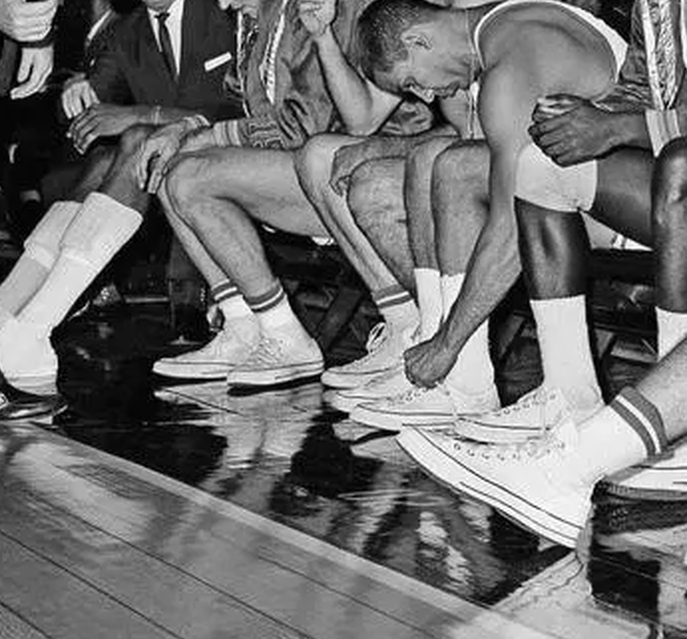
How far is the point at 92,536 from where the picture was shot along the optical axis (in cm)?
235

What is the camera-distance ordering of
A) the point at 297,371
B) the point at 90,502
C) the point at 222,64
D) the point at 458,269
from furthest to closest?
the point at 222,64, the point at 297,371, the point at 458,269, the point at 90,502

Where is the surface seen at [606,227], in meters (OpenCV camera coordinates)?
(0.45, -0.16, 3.04)

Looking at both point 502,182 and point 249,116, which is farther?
point 249,116

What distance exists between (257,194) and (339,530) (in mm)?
1746

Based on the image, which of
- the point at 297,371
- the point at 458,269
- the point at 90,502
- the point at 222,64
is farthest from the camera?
the point at 222,64

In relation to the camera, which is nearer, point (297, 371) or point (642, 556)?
point (642, 556)

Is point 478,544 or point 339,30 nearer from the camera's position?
point 478,544

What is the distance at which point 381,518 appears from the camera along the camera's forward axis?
95.2 inches

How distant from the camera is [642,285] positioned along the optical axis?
2989 mm

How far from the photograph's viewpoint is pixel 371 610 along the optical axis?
6.36ft

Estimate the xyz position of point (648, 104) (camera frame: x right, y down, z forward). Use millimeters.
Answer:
(517, -365, 2987)

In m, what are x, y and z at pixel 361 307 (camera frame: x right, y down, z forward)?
(0.05, -0.03, 4.68)

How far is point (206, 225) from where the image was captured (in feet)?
13.0

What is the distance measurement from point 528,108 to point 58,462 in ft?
3.07

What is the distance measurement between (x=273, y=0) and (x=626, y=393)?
2.14 m

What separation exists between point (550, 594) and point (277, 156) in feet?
6.91

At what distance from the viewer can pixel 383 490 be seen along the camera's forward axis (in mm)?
2608

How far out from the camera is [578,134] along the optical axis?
259 centimetres

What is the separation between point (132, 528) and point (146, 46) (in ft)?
7.99

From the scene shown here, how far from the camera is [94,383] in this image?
12.7 feet

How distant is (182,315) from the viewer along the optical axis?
4760mm

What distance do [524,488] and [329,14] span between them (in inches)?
74.9
